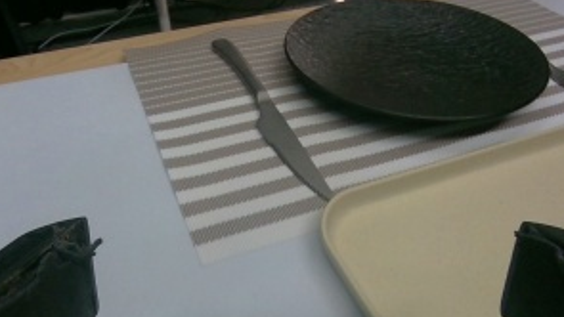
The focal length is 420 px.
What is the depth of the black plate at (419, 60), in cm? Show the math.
Real span ≈ 20.4 cm
Edges: (284, 47), (547, 70)
Span in the image = √((547 − 284)² + (70 − 47)²) = 264 px
Distance from the camera = focal length × real span ÷ span in the image = 420 × 20.4 ÷ 264 = 32.5 cm
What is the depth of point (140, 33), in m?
1.802
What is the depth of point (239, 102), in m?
0.330
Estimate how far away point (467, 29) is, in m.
0.378
